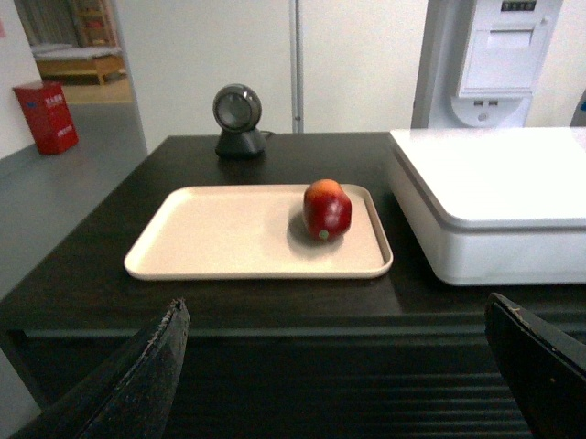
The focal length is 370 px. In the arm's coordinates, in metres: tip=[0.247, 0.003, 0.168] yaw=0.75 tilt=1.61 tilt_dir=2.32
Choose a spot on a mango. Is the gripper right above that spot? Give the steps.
Mango: pixel (327, 209)
Where the gripper would land: below the image
Offset right in the image ~ 0.021 m
Offset up in the image ~ 0.307 m
Image right, in the arm's axes = (cos(yaw), sin(yaw)) = (cos(0.75), sin(0.75)) = (0.732, 0.682)
Image up, in the arm's axes = (-sin(yaw), cos(yaw)) = (-0.682, 0.732)
Move = offset right * image right + offset up * image up = 0.021 * (0.732, 0.682) + 0.307 * (-0.682, 0.732) = (-0.194, 0.239) m
New position = tip + move = (0.247, 0.003) + (-0.194, 0.239) = (0.053, 0.242) m
Length of the move = sqrt((-0.194)**2 + 0.239**2) = 0.308 m
Lined up (within 0.02 m)? 0.308 >= 0.02, so no
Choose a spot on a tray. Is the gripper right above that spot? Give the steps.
Tray: pixel (220, 233)
Where the gripper would land: below the image
Offset right in the image ~ -0.115 m
Offset up in the image ~ 0.342 m
Image right, in the arm's axes = (cos(yaw), sin(yaw)) = (cos(0.75), sin(0.75)) = (0.732, 0.682)
Image up, in the arm's axes = (-sin(yaw), cos(yaw)) = (-0.682, 0.732)
Move = offset right * image right + offset up * image up = -0.115 * (0.732, 0.682) + 0.342 * (-0.682, 0.732) = (-0.317, 0.172) m
New position = tip + move = (0.247, 0.003) + (-0.317, 0.172) = (-0.070, 0.175) m
Length of the move = sqrt((-0.317)**2 + 0.172**2) = 0.361 m
Lined up (within 0.02 m)? 0.361 >= 0.02, so no
